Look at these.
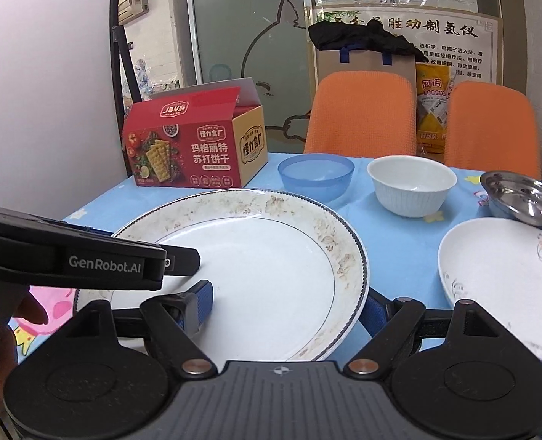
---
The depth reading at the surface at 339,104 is 86 cm.
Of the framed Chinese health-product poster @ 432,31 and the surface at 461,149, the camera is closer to the surface at 461,149.
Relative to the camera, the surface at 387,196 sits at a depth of 30 cm.
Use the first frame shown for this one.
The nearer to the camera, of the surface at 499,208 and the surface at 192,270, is the surface at 192,270.
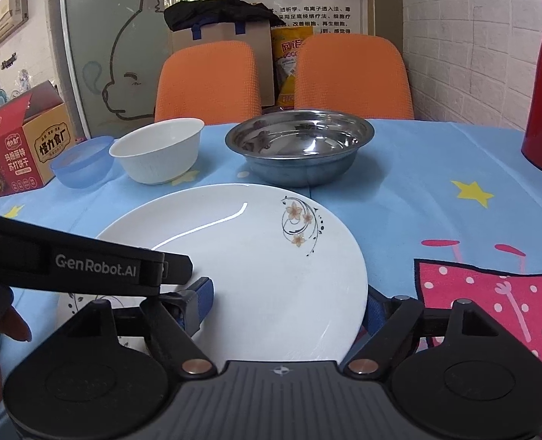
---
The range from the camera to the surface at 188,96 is 81 cm.
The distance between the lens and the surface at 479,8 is 42 cm.
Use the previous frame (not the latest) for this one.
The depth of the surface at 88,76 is 53 cm.
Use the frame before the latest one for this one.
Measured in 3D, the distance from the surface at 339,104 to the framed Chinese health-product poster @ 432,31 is 68 cm.
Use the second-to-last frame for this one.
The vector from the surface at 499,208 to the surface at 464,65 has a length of 115 cm.
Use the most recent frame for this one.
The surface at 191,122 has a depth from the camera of 33 cm.
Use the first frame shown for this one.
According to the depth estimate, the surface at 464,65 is 93 cm from the camera.
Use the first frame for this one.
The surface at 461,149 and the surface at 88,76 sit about 107 cm from each other.
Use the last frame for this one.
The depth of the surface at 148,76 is 126 cm.
